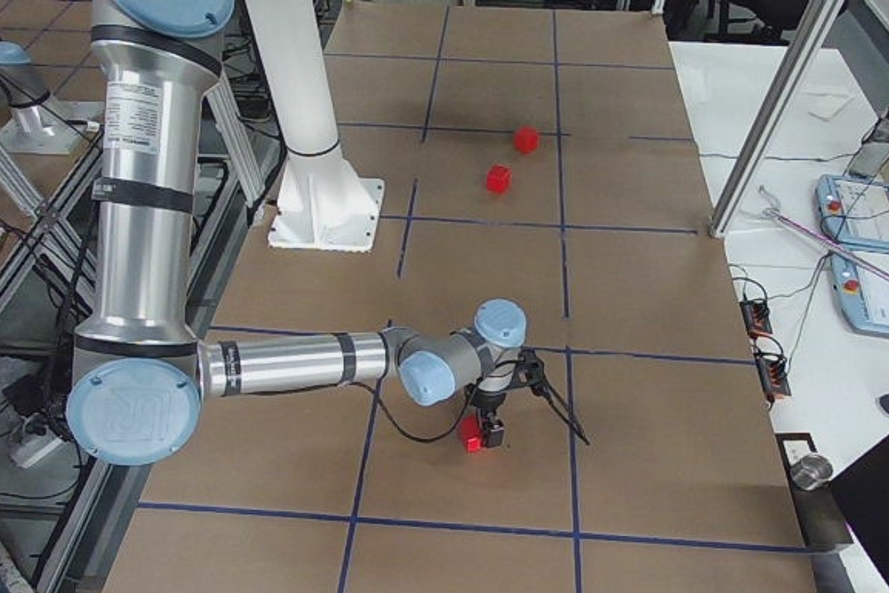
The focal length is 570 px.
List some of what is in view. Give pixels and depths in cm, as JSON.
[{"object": "red block", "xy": [498, 177], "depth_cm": 151.8}, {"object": "reacher grabber stick", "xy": [774, 211], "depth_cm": 164.1}, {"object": "metal cup", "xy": [809, 472], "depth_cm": 108.5}, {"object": "aluminium frame post", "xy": [817, 26], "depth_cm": 102.0}, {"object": "red block far left side", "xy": [526, 137], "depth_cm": 162.1}]
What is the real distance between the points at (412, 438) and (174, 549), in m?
0.457
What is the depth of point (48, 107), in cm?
167.8
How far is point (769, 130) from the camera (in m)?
1.187
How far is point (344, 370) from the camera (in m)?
0.845
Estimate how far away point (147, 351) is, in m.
0.565
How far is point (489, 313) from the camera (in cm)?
82.4
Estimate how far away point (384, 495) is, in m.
1.050
